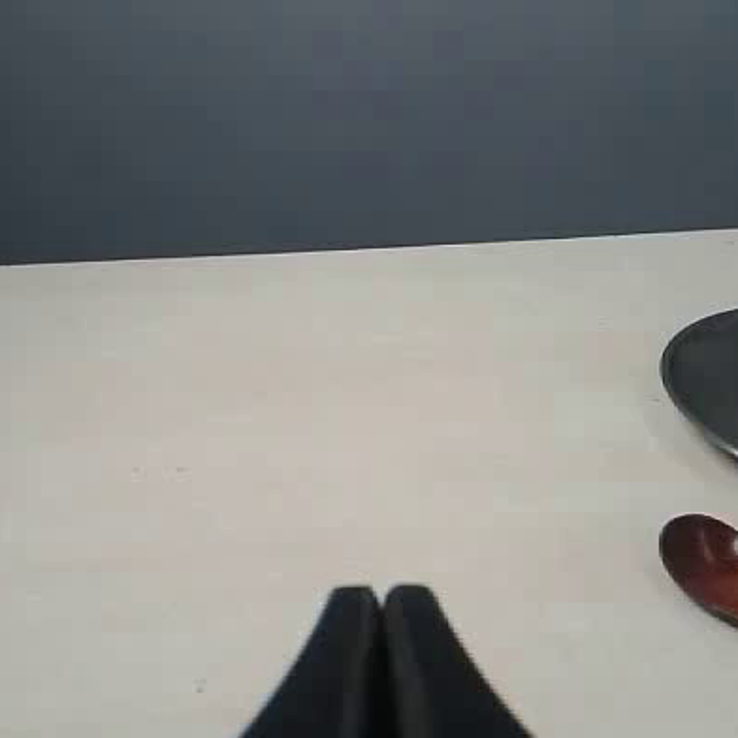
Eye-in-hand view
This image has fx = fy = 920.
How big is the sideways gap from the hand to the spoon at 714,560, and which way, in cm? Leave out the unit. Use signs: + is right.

+14.0

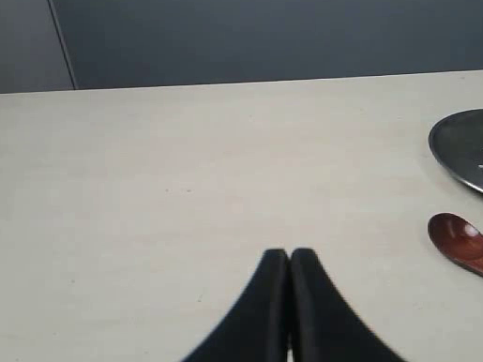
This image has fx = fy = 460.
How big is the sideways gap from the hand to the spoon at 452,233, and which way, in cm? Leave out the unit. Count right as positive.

+13.7

